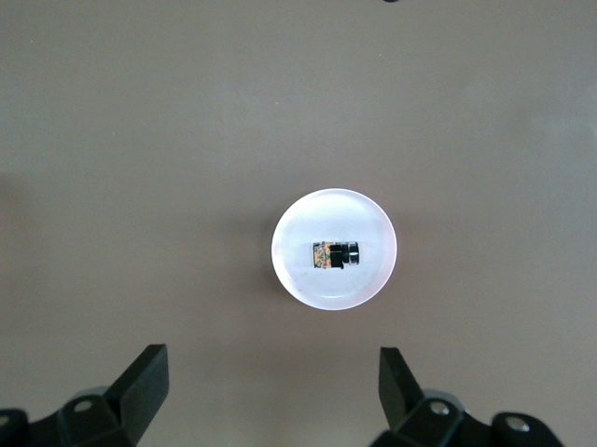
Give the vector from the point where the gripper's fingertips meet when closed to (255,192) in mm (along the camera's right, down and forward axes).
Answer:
(-57, -108, 374)

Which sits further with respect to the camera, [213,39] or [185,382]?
[185,382]

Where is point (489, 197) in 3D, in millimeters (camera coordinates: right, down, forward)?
(284, -41, 541)

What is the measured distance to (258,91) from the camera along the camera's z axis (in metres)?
0.515

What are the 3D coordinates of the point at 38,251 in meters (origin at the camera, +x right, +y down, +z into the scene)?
(-0.404, 0.042, 0.551)

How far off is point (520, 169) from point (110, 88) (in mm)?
612

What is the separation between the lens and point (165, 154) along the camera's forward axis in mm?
528

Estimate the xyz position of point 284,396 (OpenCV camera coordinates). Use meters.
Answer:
(-0.028, 0.283, 0.592)

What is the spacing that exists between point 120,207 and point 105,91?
167 millimetres

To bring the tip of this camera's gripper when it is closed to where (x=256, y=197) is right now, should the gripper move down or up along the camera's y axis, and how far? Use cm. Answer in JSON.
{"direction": "up", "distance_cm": 10.0}

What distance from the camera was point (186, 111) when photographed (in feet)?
1.701

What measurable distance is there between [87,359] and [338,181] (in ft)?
1.622

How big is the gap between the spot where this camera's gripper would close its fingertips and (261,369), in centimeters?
45.8

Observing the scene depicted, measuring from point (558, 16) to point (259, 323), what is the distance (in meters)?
0.622

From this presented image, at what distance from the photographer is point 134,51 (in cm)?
50.5

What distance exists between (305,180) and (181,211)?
0.630ft

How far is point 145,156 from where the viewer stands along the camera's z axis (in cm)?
52.8

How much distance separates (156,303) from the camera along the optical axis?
56.5cm

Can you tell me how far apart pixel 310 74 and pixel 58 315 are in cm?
53.8

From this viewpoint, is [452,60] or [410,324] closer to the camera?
[452,60]

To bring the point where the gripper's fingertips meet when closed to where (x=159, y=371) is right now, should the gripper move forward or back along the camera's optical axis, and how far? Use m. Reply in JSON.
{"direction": "back", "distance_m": 0.021}

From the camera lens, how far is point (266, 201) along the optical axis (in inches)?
21.28

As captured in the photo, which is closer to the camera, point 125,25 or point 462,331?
point 125,25

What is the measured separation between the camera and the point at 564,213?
546 millimetres

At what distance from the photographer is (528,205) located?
1.783ft
